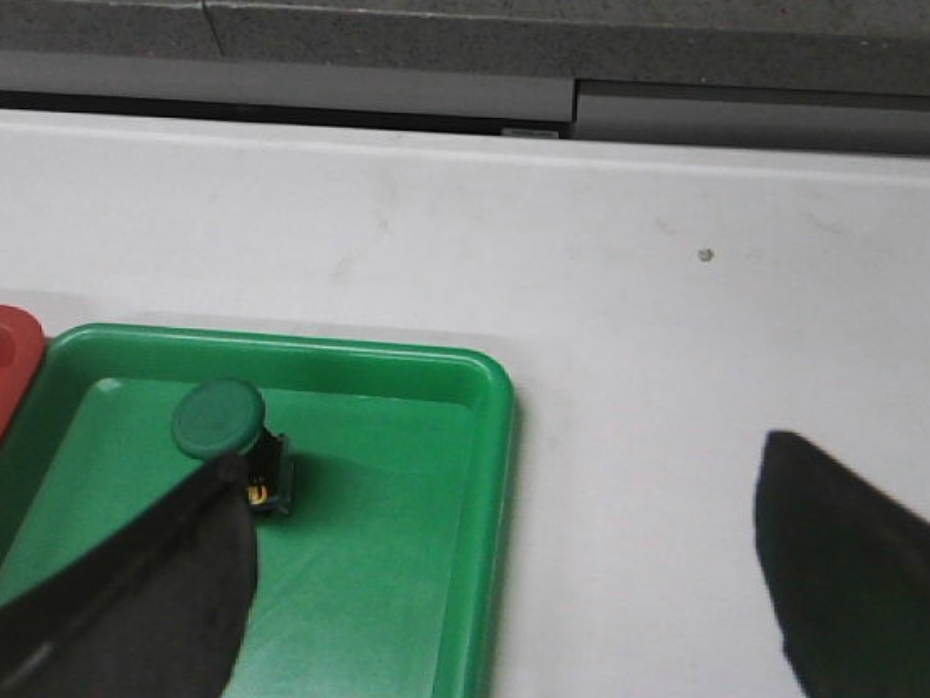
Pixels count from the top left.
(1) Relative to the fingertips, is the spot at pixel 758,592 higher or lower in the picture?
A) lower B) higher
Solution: A) lower
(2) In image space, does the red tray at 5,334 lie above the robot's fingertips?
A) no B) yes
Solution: B) yes
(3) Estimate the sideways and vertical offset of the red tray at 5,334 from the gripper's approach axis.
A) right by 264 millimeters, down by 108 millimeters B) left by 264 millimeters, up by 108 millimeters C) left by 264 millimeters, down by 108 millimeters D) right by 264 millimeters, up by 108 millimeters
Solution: C) left by 264 millimeters, down by 108 millimeters
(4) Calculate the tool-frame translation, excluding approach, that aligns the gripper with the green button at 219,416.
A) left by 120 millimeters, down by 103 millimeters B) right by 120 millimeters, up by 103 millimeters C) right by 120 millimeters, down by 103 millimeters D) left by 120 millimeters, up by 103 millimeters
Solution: A) left by 120 millimeters, down by 103 millimeters
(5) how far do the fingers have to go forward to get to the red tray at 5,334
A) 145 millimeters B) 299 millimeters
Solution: B) 299 millimeters
